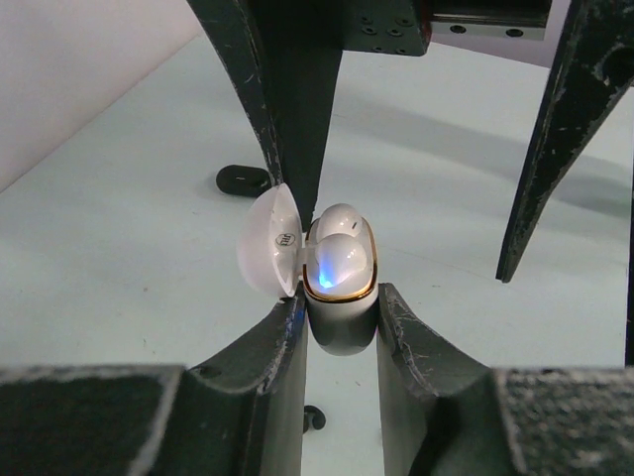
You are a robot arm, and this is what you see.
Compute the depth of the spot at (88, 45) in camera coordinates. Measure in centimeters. 59.9 centimeters
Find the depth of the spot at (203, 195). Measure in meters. 0.524 meters
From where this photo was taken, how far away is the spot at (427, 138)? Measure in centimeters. 56.6 centimeters
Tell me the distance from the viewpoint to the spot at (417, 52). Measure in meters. 0.163 meters
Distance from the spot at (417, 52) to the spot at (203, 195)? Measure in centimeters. 40.1 centimeters
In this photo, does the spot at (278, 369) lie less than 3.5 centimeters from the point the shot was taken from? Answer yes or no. no
